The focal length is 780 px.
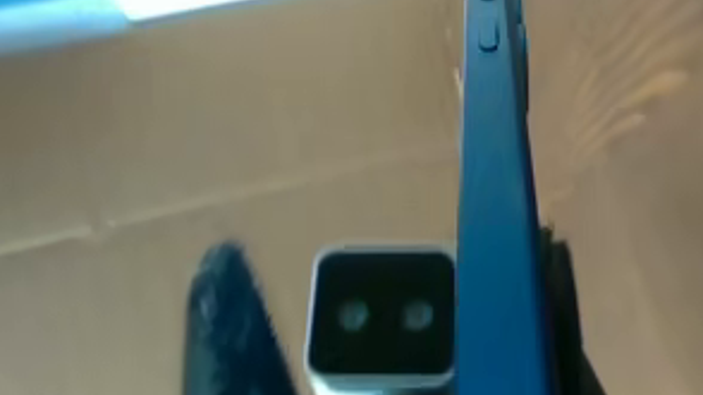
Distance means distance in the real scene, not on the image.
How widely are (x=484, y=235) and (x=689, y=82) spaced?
0.322m

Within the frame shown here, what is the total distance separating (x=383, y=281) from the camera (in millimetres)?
219

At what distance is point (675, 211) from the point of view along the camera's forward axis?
1.375ft

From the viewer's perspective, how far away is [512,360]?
0.245ft

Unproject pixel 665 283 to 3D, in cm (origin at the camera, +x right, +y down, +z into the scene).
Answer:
(19.4, 5.3, 45.4)

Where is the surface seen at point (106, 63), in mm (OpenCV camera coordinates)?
(-252, -140, 882)

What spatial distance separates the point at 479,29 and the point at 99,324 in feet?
2.511

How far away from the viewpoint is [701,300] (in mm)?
409

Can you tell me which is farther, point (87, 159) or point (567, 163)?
point (87, 159)

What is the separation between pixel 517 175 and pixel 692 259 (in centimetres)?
35.9

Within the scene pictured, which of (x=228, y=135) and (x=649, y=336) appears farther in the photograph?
(x=228, y=135)

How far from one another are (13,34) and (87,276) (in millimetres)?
268

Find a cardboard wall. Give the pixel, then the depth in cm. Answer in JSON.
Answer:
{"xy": [142, 120], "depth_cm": 86.9}

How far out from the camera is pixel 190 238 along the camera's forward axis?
84.2 cm

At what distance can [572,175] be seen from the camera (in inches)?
23.22

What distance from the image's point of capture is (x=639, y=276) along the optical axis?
498mm

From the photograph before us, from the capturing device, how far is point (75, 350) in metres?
0.826

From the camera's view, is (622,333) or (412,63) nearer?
(622,333)
